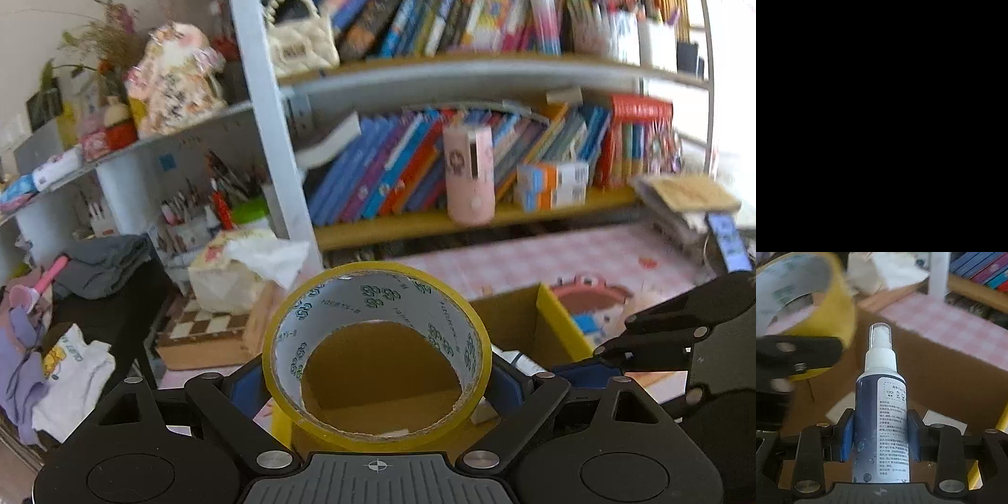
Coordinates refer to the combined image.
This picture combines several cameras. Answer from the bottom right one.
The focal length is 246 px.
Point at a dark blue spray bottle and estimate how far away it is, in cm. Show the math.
Position in the image: (881, 401)
Edge pixels: (854, 404), (906, 402)
Apparent span = sqrt((906 - 854)^2 + (404 - 402)^2) = 52 px
True span: about 2.7 cm
Depth = focal length * true span / apparent span = 246 * 2.7 / 52 = 12.8 cm
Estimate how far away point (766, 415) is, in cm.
7.3
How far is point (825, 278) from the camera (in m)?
0.17
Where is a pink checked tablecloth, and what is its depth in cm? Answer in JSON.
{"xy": [986, 342], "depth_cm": 45.5}
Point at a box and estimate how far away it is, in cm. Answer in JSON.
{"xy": [953, 374], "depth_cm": 26.8}
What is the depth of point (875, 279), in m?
0.46
